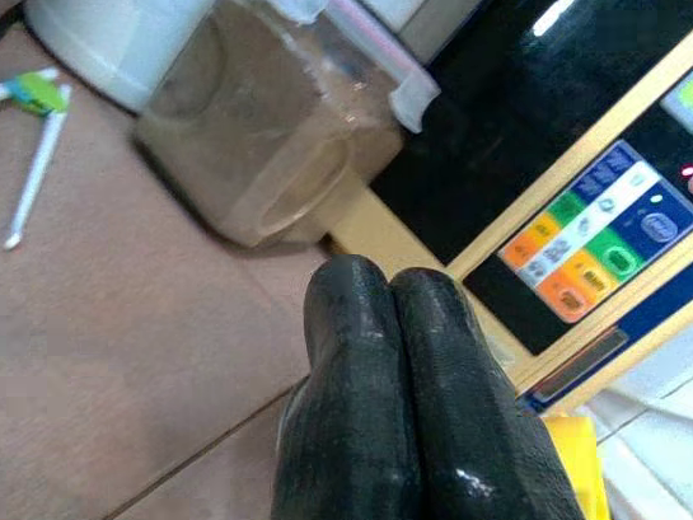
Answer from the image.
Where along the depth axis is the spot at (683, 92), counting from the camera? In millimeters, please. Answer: ~289 millimeters
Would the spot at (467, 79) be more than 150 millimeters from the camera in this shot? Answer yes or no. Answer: Yes
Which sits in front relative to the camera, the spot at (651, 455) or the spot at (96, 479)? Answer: The spot at (96, 479)
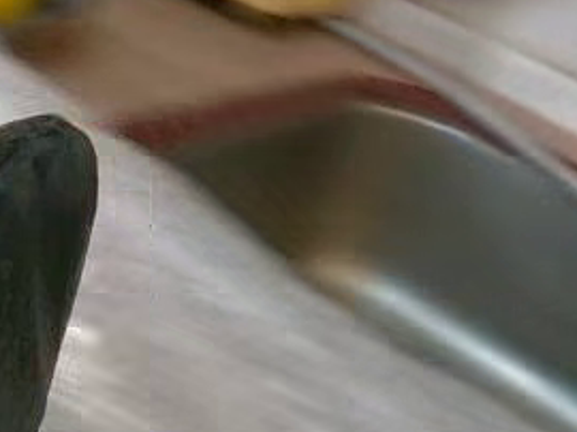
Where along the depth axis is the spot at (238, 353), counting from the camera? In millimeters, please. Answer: ~201 millimeters
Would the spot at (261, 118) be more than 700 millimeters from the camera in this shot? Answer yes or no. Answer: No
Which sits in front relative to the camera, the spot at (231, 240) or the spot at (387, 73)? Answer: The spot at (231, 240)
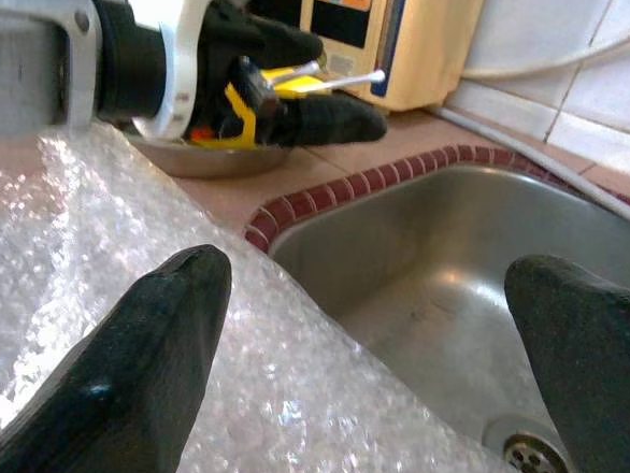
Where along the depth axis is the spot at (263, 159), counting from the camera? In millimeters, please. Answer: ~296 millimeters
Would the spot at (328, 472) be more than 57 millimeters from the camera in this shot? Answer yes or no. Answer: Yes
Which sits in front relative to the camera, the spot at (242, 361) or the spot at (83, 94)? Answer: The spot at (242, 361)
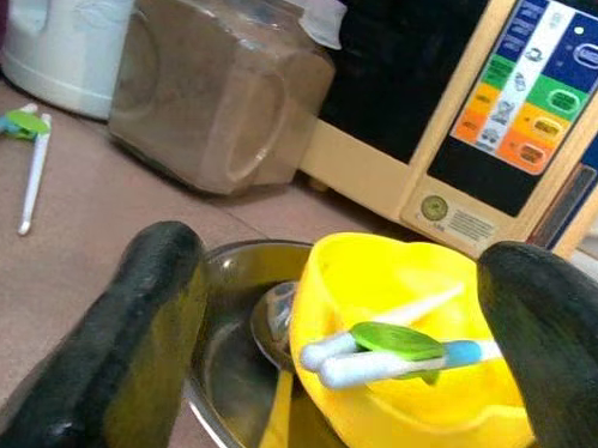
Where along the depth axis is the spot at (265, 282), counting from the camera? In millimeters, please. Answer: ~232 millimeters
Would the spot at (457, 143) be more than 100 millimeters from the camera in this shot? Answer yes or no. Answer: Yes
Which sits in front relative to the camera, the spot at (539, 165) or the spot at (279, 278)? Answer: The spot at (279, 278)
